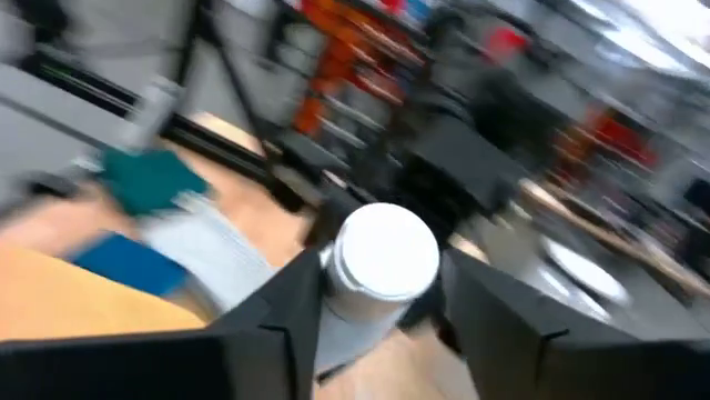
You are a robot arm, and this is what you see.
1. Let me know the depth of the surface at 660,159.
From the lens, the surface at 660,159 is about 356.3 centimetres away.
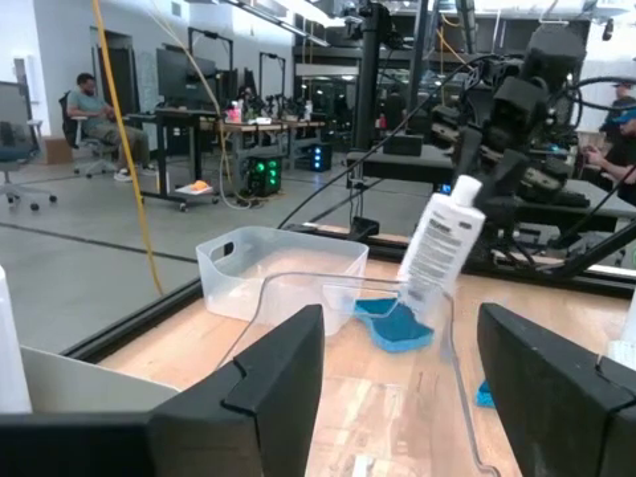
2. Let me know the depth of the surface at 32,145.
From the lens, the surface at 32,145 is about 410.4 centimetres away.
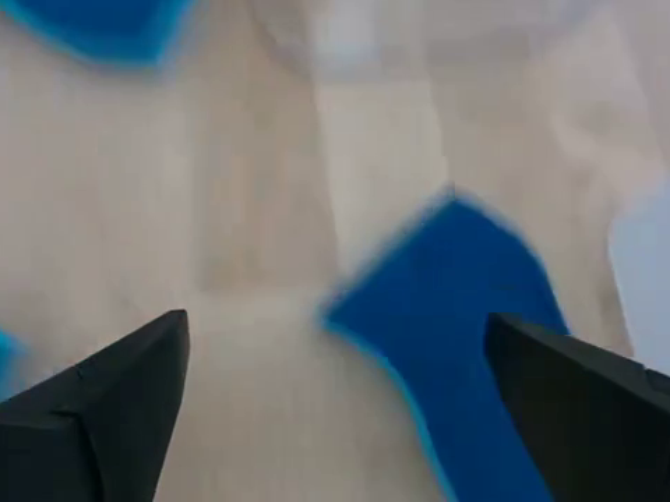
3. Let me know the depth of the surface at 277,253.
From the lens, the surface at 277,253 is about 16.0 centimetres away.
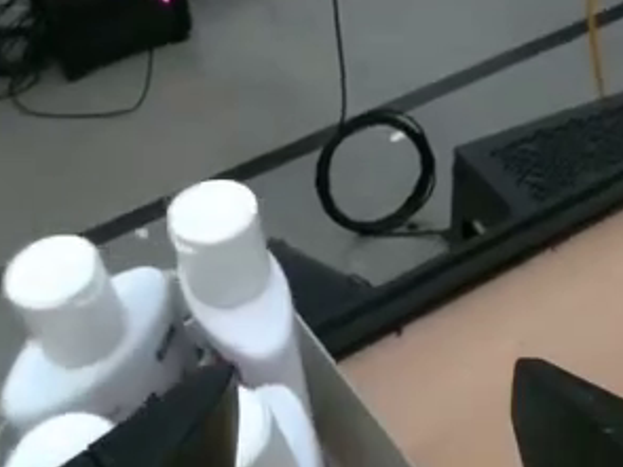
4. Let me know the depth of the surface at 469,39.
From the lens, the surface at 469,39 is about 214.0 centimetres away.
